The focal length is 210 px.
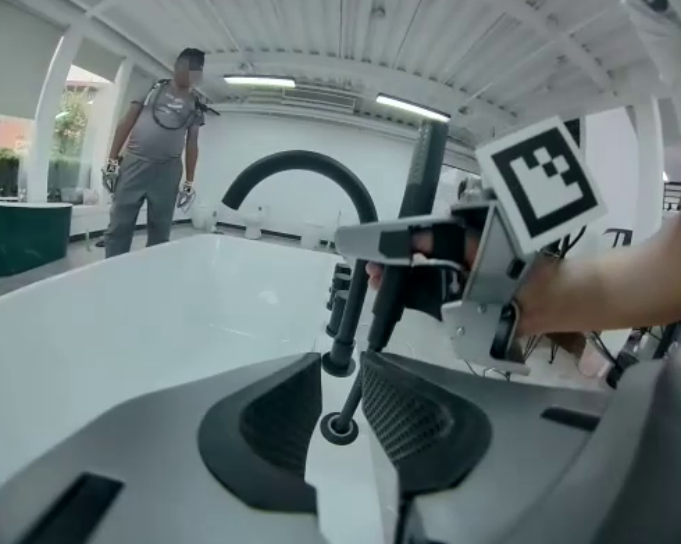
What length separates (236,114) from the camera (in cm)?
326.6

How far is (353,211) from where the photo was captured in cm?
399.0

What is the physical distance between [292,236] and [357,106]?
2876 millimetres

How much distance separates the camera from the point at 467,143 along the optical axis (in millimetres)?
3403

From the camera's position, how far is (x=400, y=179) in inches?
149.14

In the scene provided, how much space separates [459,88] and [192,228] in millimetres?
4969

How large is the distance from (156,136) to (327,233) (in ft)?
11.19

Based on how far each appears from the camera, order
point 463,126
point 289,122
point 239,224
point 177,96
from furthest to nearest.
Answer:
point 239,224
point 289,122
point 463,126
point 177,96

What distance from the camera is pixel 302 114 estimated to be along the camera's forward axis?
3147 millimetres

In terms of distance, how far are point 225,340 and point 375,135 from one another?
412.4 centimetres

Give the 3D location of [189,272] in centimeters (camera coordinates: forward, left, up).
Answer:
(84.7, 69.6, -1.3)

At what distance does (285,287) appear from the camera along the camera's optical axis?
1.05 meters

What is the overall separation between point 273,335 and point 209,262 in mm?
504

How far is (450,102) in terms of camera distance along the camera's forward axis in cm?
216.4

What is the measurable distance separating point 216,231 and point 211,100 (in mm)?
2771

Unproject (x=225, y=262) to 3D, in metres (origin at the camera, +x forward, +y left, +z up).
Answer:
(1.005, 0.593, 0.040)

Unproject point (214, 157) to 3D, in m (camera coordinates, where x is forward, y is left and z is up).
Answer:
(3.513, 2.574, 2.302)

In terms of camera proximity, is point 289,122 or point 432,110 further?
point 289,122

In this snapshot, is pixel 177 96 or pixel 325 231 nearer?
pixel 177 96

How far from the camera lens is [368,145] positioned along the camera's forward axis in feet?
11.73

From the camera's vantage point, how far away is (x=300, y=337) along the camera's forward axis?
108.5cm

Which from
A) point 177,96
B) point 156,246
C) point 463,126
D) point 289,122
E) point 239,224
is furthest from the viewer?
point 239,224
